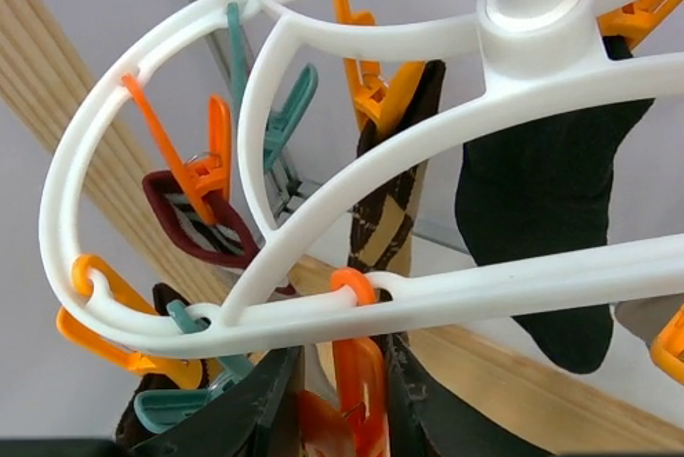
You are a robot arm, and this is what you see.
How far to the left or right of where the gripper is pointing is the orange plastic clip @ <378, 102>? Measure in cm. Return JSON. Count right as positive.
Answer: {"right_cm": 1.1}
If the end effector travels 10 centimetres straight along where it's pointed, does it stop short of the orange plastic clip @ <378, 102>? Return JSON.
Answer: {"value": false}
